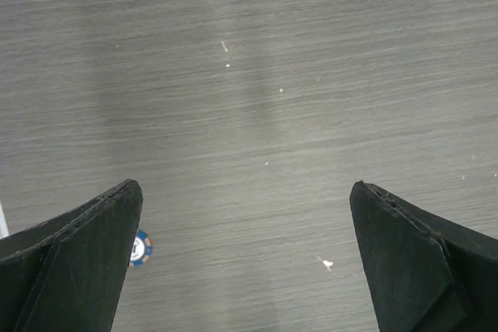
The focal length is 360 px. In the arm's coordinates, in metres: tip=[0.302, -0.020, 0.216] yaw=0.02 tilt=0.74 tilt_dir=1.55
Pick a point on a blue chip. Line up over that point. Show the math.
Blue chip: at (142, 249)
Going straight down, the gripper lands at: (246, 133)
Gap right in the image ≈ -0.107 m
Gap up in the image ≈ -0.120 m
Image right, in the arm's axes = (cos(yaw), sin(yaw)) = (cos(0.02), sin(0.02)) = (1.000, 0.020)
Image up, in the arm's axes = (-sin(yaw), cos(yaw)) = (-0.020, 1.000)
Move = gap right × image right + gap up × image up = -0.107 × (1.000, 0.020) + (-0.120) × (-0.020, 1.000) = (-0.105, -0.122) m
Goal = tip + move = (0.302, -0.020) + (-0.105, -0.122) = (0.197, -0.142) m
Length of the move = √((-0.105)² + (-0.122)²) = 0.161 m
Lined up before the move (within 0.02 m)? 0.161 ≥ 0.02, so no
